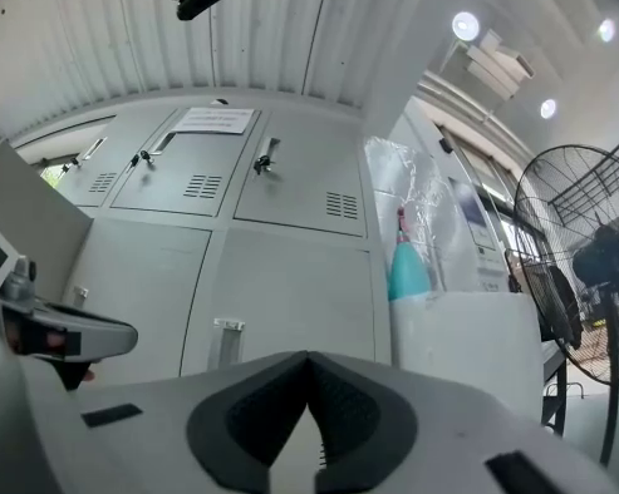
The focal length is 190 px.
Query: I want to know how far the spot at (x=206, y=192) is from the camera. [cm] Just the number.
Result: 34.7
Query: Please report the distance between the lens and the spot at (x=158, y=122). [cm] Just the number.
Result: 43.5
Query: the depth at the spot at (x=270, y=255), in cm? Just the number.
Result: 31.2
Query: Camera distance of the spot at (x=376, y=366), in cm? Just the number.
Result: 7.9
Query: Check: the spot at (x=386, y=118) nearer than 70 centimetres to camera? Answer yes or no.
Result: no
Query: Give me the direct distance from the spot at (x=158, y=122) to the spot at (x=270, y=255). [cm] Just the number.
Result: 58.3
